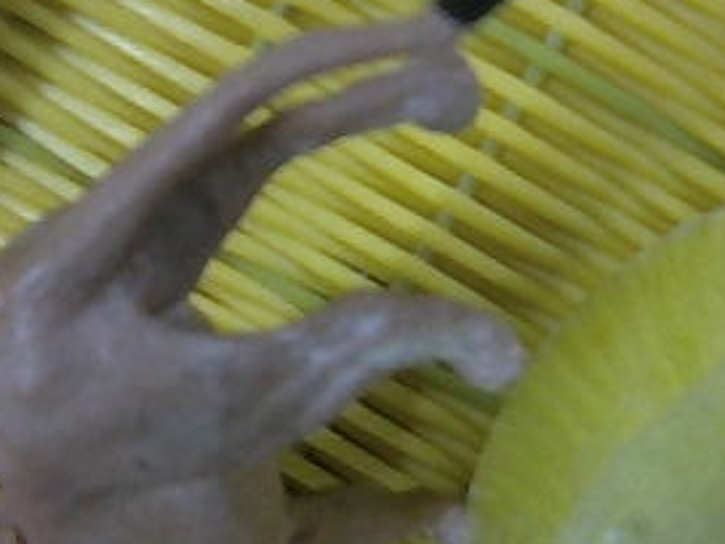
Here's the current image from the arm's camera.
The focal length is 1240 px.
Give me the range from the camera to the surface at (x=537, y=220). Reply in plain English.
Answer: Relative to the camera, the surface at (x=537, y=220) sits at a depth of 167 mm.
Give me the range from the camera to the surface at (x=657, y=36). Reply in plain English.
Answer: Relative to the camera, the surface at (x=657, y=36) sits at a depth of 160 mm.
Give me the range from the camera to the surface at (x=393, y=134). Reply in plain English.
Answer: Relative to the camera, the surface at (x=393, y=134) sits at a depth of 166 mm.
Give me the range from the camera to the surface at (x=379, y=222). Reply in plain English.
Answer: Relative to the camera, the surface at (x=379, y=222) sits at a depth of 169 mm.
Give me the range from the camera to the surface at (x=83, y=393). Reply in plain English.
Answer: Relative to the camera, the surface at (x=83, y=393) sits at a depth of 114 mm.
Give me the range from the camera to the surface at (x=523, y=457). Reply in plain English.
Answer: Relative to the camera, the surface at (x=523, y=457) sits at a depth of 137 mm.
